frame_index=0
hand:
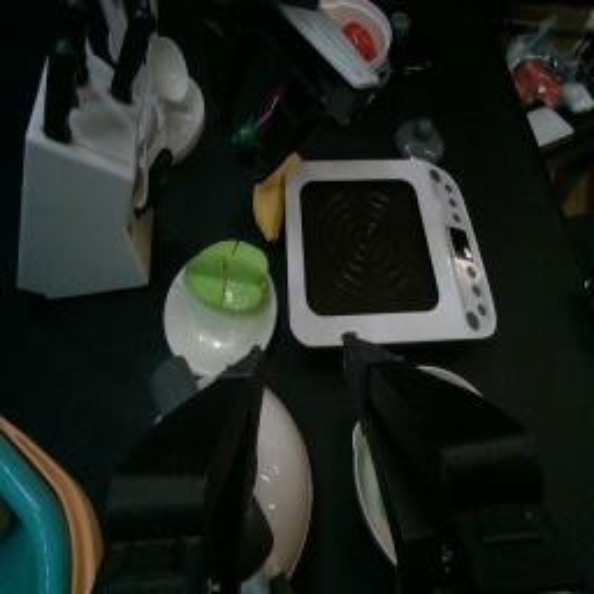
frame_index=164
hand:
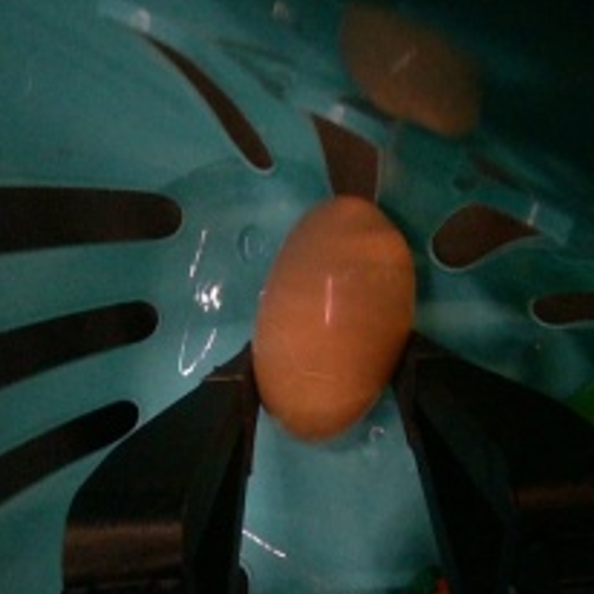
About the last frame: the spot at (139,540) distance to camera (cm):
7.1
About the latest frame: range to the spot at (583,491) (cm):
7.0
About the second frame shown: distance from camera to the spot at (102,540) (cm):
7.1
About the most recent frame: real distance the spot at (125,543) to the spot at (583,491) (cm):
7.2
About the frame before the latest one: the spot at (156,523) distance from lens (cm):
6.9
